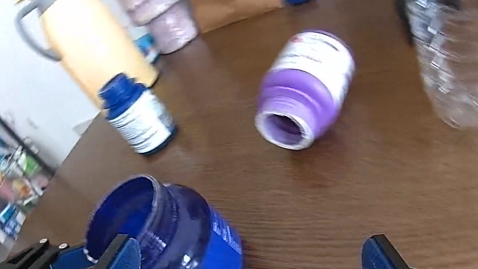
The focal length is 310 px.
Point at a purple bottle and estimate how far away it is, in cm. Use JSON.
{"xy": [304, 89], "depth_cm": 21.7}
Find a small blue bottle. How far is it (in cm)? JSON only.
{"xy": [133, 110], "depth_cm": 33.1}
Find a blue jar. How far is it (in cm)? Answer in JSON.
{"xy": [192, 258], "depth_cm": 15.1}
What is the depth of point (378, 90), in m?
0.256
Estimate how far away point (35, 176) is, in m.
1.542
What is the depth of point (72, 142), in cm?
139.8
